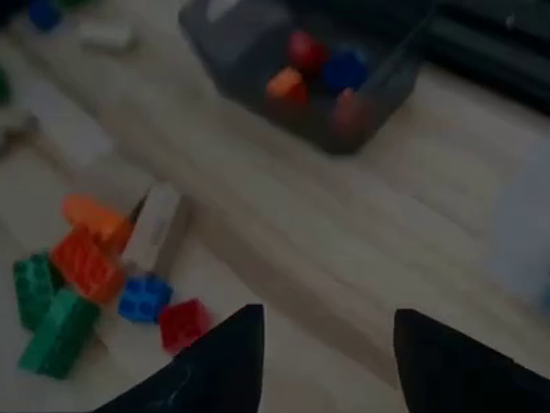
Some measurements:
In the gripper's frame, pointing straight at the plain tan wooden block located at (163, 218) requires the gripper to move down.
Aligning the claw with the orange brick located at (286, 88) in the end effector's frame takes 1.7cm left and 4.9cm up.
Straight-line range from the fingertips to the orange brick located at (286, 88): 32.1cm.
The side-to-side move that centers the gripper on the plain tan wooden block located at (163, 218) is 11.9cm left.
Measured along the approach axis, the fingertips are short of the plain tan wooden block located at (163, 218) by 25.6cm.
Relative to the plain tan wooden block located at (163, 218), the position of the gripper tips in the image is lower.
